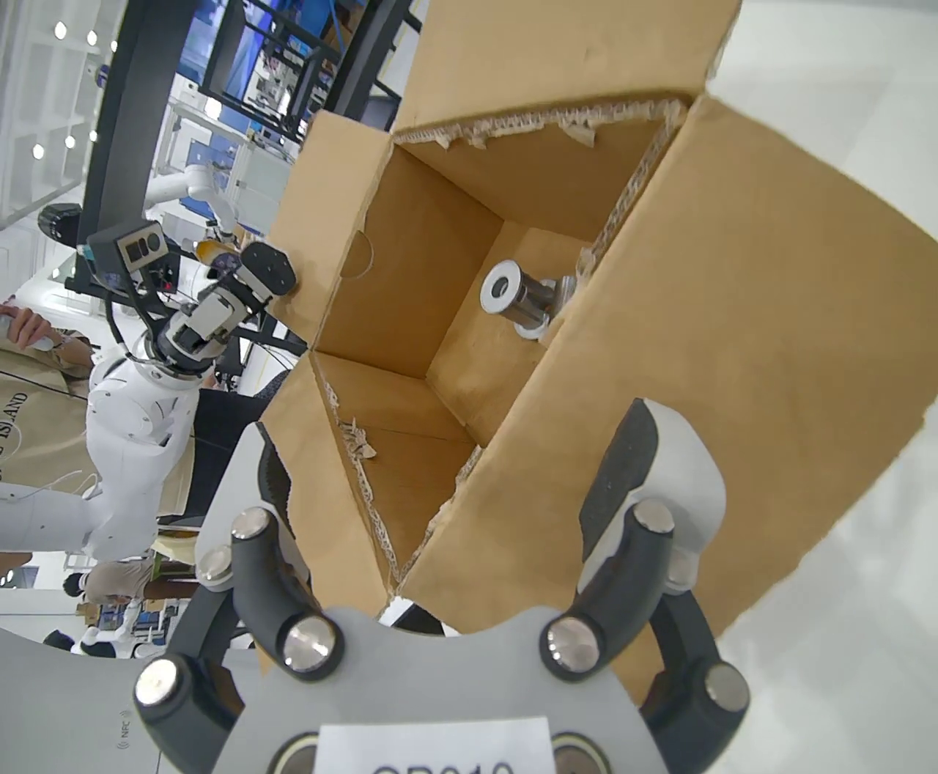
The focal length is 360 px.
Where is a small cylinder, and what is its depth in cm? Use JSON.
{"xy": [509, 294], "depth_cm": 28.7}
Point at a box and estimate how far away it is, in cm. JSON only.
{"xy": [750, 291], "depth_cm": 11.0}
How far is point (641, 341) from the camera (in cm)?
12.0
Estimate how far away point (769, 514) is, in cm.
13.3
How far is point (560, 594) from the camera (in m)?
0.153
